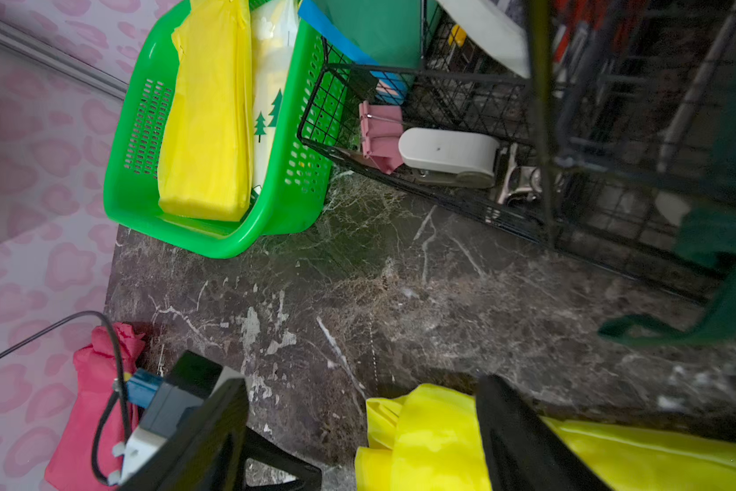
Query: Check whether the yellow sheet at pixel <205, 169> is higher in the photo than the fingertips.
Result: Yes.
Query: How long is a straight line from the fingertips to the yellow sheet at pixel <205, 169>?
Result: 310 millimetres.
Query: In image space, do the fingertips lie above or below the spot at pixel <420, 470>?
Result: Above.
